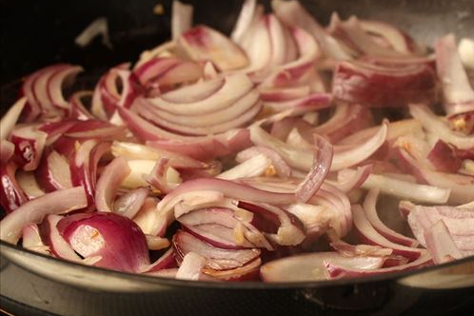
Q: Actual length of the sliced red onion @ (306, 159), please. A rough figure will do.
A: 6 cm
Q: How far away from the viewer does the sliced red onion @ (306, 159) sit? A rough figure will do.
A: 51 cm
